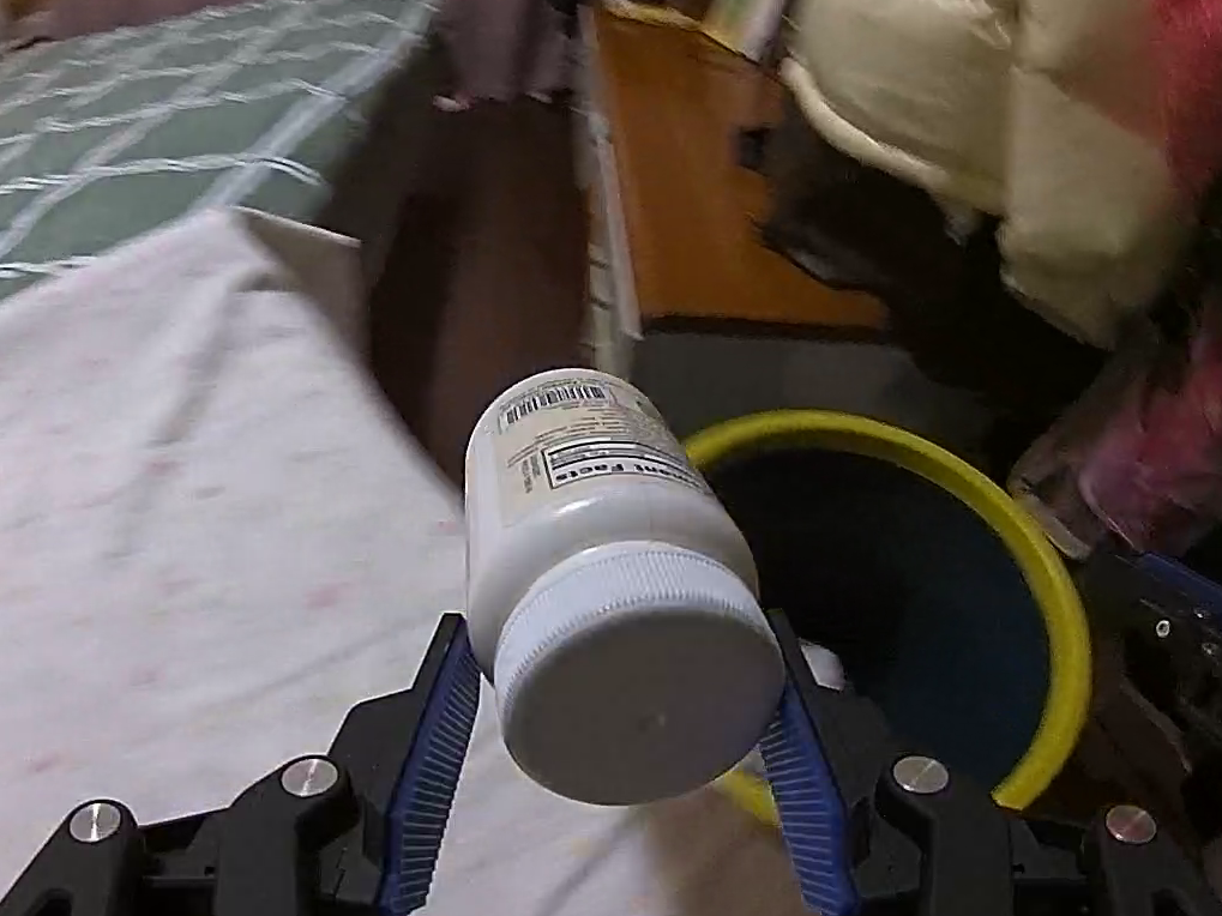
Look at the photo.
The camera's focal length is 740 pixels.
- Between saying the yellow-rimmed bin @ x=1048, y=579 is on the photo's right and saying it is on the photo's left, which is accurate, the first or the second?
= the first
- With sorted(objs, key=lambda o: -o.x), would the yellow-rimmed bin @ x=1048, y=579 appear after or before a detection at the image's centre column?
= before
